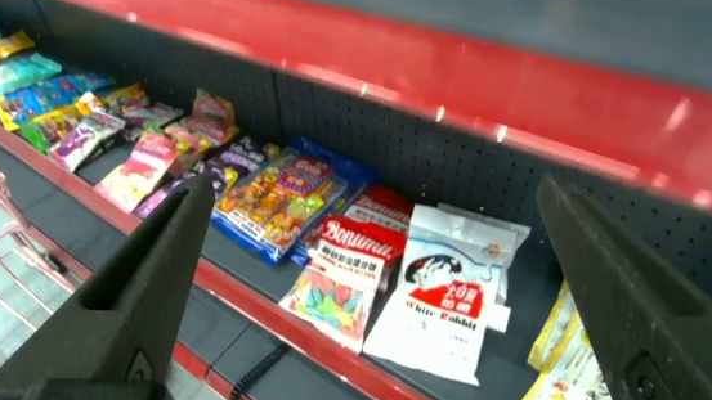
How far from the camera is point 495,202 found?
25.44 inches

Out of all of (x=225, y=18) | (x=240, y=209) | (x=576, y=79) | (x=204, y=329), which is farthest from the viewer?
(x=204, y=329)

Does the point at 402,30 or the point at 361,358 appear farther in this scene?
the point at 361,358

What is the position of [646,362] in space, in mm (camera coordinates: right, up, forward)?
(54, -30, 81)

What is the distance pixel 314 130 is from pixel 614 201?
471 millimetres

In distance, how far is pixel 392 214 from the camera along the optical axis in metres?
0.666

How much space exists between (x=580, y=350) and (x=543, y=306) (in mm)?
79

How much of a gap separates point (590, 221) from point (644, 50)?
11.7cm

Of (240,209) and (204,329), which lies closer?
(240,209)

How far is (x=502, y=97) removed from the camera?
0.650ft

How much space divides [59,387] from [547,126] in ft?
0.633

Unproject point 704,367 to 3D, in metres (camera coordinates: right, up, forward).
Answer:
(0.055, -0.026, 0.069)

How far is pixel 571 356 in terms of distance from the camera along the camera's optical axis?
19.76 inches

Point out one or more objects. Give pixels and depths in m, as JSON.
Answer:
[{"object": "white bag", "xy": [447, 291], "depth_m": 0.542}]

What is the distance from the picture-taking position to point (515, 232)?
0.583 m

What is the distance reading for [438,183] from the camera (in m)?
0.684

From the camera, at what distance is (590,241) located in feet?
0.331

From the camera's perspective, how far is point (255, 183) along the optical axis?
69.8 cm
